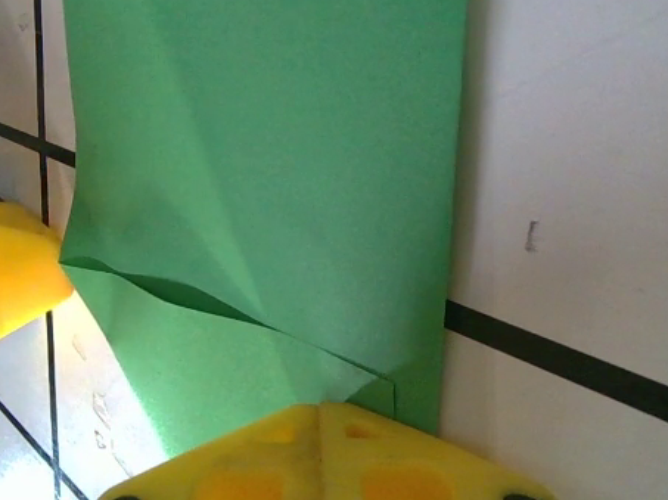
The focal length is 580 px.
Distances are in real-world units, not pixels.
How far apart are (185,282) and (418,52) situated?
0.214ft

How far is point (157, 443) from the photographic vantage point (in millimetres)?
135

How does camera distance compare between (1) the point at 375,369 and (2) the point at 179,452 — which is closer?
(1) the point at 375,369

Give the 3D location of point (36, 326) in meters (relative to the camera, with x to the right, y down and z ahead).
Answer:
(-0.088, 0.023, 0.168)

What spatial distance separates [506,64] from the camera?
6.6 cm

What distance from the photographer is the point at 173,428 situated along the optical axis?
0.13 meters

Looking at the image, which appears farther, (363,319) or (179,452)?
(179,452)

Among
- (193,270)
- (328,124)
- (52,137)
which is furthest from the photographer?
(52,137)

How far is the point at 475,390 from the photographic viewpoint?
0.257 feet

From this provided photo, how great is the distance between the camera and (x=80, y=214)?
13.5 centimetres

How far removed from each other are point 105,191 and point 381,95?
0.08 metres

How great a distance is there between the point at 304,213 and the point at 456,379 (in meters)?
0.03

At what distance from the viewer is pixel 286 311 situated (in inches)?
3.78

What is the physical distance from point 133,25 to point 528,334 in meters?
0.09

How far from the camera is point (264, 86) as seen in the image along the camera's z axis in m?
0.09

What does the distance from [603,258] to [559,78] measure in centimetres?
2.0

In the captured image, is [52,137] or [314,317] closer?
[314,317]

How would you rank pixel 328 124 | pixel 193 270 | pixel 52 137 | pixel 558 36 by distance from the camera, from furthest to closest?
pixel 52 137 → pixel 193 270 → pixel 328 124 → pixel 558 36

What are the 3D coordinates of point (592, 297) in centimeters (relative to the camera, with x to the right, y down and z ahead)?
(2.9, 0.5, 6.6)

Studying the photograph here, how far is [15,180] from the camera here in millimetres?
158

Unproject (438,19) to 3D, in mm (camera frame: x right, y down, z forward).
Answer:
(13, -28, 70)

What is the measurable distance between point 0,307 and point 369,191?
106 mm

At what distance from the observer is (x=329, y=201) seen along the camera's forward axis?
85mm
